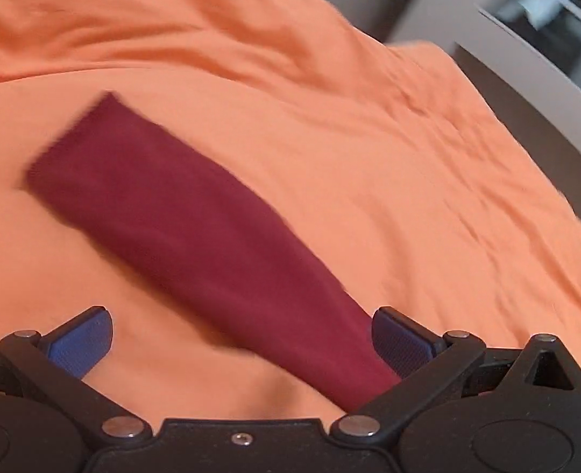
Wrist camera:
point (6, 271) z distance from camera: 14cm
point (353, 168) z-depth: 47cm
point (124, 195) ↔ point (353, 168) distance: 33cm
